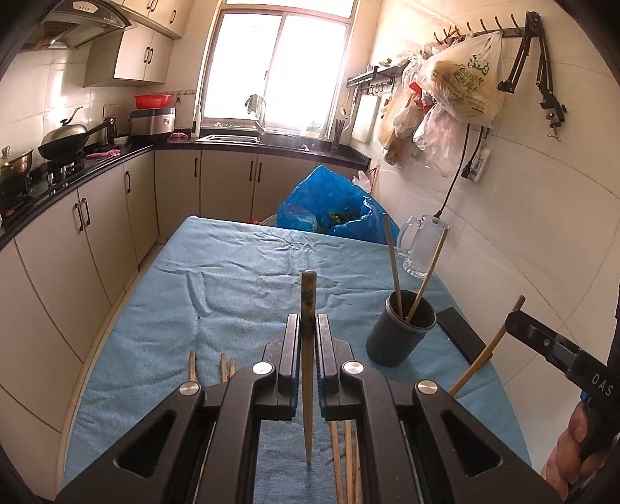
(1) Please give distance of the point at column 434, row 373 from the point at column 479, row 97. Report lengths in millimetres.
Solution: 683 millimetres
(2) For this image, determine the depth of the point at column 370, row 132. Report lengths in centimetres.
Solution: 139.9 centimetres
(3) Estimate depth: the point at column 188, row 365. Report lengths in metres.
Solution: 0.270 metres
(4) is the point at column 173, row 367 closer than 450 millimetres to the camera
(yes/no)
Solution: yes
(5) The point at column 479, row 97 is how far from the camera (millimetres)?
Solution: 400 millimetres
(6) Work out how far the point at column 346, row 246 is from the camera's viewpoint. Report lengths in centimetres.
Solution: 63.1 centimetres
